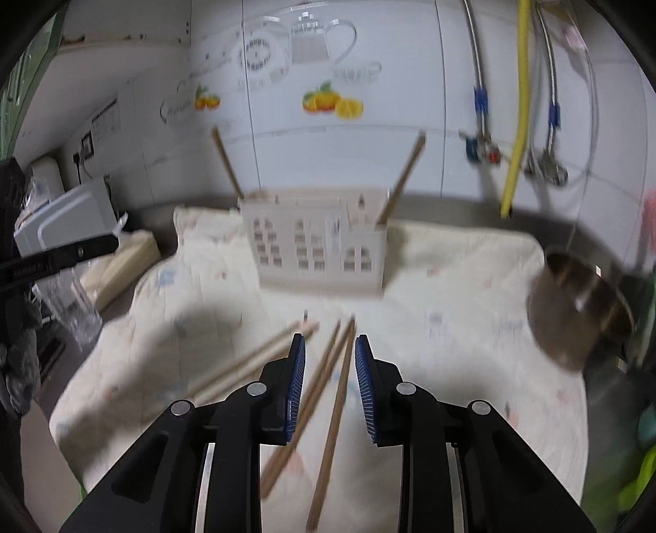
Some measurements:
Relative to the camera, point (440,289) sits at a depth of 35.8cm.
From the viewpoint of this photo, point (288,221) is 30.5cm away.
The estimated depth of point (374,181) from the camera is 40.3cm.
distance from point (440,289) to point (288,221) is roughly 24.4cm
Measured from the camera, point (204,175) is 45.7cm away.
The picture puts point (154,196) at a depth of 51.4cm.
